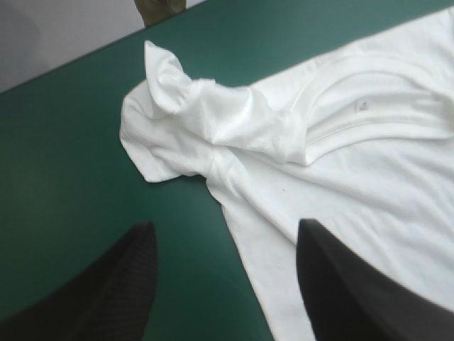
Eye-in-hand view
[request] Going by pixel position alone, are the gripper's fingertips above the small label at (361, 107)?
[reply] No.
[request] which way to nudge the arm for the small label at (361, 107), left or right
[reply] Right.
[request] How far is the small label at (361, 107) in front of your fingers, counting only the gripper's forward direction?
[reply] About 10.2 inches.
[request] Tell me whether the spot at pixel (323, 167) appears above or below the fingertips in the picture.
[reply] Above.
